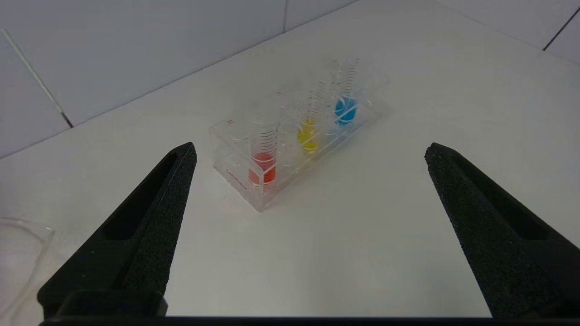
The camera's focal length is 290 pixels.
- pixel (x=46, y=268) camera range (m): 0.278
- pixel (x=23, y=44) depth from viewpoint (m): 0.295
- farther one between pixel (x=326, y=79) and pixel (x=164, y=129): pixel (x=326, y=79)
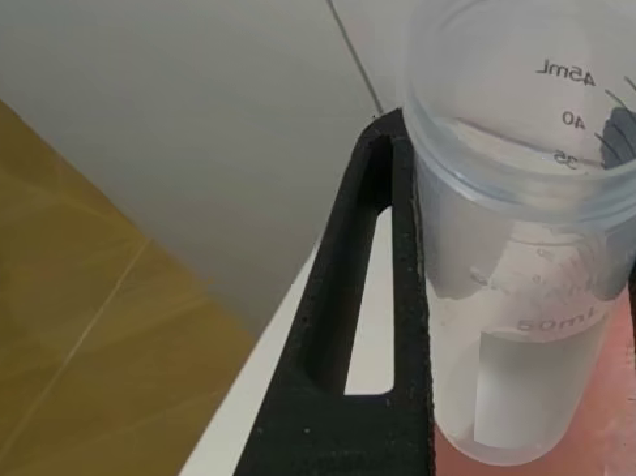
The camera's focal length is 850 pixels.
- pixel (x=624, y=467) camera range (m): 0.277
- pixel (x=76, y=103) depth from viewpoint (m): 0.646
- farther one between pixel (x=201, y=48) and pixel (x=614, y=241): pixel (x=201, y=48)
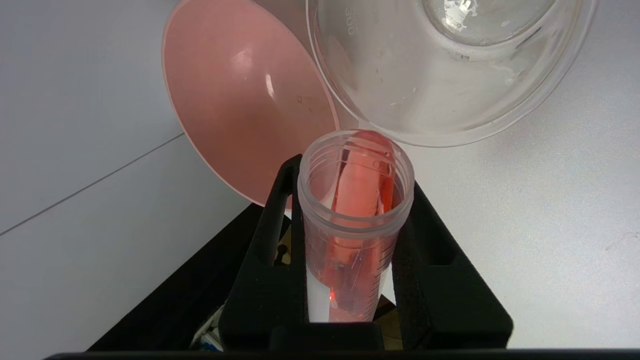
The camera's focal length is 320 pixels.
- the pink bowl at (x=245, y=100) camera range (m): 0.275
- pixel (x=159, y=111) depth from viewpoint (m): 0.354
- farther one between pixel (x=503, y=130) and pixel (x=566, y=338): pixel (x=566, y=338)
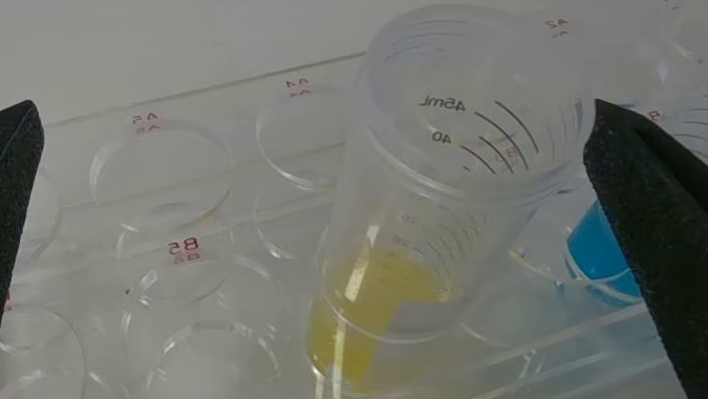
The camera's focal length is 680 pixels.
- pixel (x=97, y=326) camera range (m): 0.192
- pixel (x=79, y=82) depth from viewpoint (m): 0.252
- farther one between pixel (x=618, y=371) and pixel (x=1, y=83): pixel (x=1, y=83)
